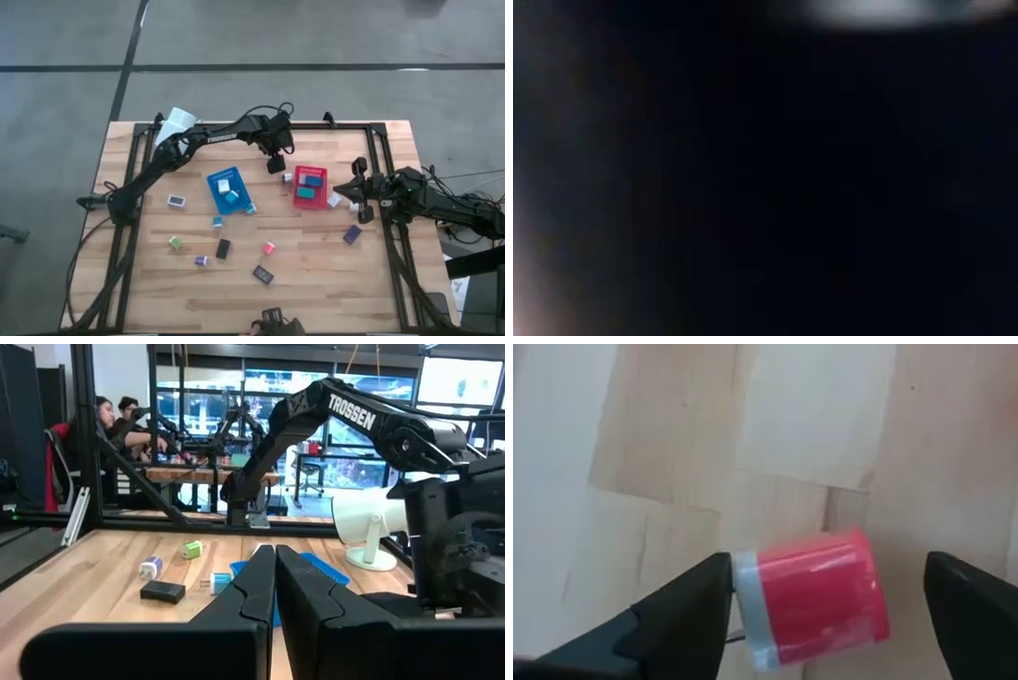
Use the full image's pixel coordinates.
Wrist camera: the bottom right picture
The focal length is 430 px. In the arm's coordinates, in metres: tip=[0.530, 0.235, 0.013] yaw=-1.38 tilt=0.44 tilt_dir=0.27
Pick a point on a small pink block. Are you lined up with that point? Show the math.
Small pink block: pixel (812, 597)
Spot straight below the gripper: (832, 568)
Offset right in the image ≈ -0.005 m
Offset up in the image ≈ -0.006 m
Image right, in the arm's axes = (cos(yaw), sin(yaw)) = (cos(-1.38), sin(-1.38)) = (0.190, -0.982)
Image up, in the arm's axes = (-sin(yaw), cos(yaw)) = (0.982, 0.190)
Move = offset right × image right + offset up × image up = -0.005 × (0.190, -0.982) + (-0.006) × (0.982, 0.190) = (-0.007, 0.004) m
Target = tip + move = (0.530, 0.235) + (-0.007, 0.004) = (0.523, 0.239) m
Length of the move = √((-0.007)² + 0.004²) = 0.008 m
Lined up (within 0.02 m)? 0.008 < 0.02, so yes
